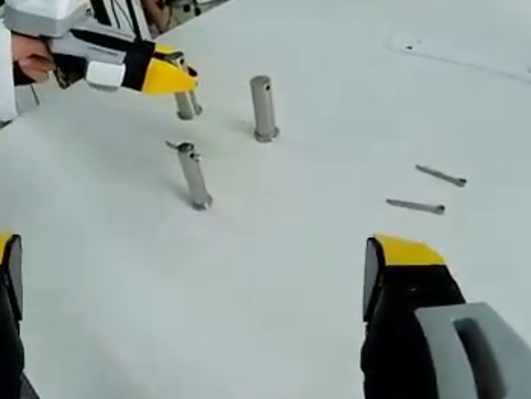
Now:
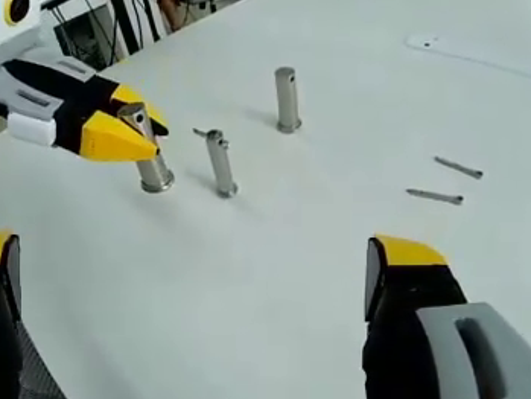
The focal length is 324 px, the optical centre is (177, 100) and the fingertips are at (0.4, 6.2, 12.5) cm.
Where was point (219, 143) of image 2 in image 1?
[191, 156]
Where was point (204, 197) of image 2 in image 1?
[179, 208]
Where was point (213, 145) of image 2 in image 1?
[185, 158]
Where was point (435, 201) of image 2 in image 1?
[416, 211]
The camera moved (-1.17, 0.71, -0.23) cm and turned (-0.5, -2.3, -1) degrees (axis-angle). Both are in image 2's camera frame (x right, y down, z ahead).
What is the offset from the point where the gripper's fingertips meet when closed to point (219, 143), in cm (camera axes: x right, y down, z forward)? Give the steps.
In image 1: (191, 156)
Lens distortion: small
Corrected for the turn = (191, 156) rotated by (0.5, 2.3, 1) degrees = (203, 154)
Shift in x = 203 - 219 = -16 px
Pixels from centre = 203 - 177 = 26 px
Depth = (focal length * move right - pixels from centre * move ahead) / shift = (324 * (-1.17) - 26 * (-0.23)) / (-16) = (-379.08 - (-5.98)) / (-16) = -373.1 / (-16) = 23.3 cm
Right of the camera = (x - centre x) * depth / focal length = (219 - 177) * 23.3 / 324 = 3.0 cm
Down from the camera = (y - centre y) * depth / focal length = (143 - 100) * 23.3 / 324 = 3.1 cm
Offset = (right, down, depth) - fingertips = (3.0, 3.1, 23.3) - (0.4, 6.2, 12.5) = (2.6, -3.1, 10.8) cm
Would the fingertips close on that exact spot? no
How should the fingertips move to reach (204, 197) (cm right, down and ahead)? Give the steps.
In image 1: (179, 208)
Lens distortion: small
Corrected for the turn = (179, 208) rotated by (0.5, 2.3, 1) degrees = (190, 205)
Shift in x = 190 - 204 = -14 px
Pixels from centre = 190 - 177 = 13 px
Depth = (focal length * move right - pixels from centre * move ahead) / shift = (324 * (-1.17) - 13 * (-0.23)) / (-14) = (-379.08 - (-2.99)) / (-14) = -376.09 / (-14) = 26.9 cm
Right of the camera ~ 2.3 cm
Down from the camera ~ 8.3 cm
Offset = (right, down, depth) - fingertips = (2.3, 8.3, 26.9) - (0.4, 6.2, 12.5) = (1.9, 2.1, 14.4) cm
Would the fingertips close on that exact spot? no
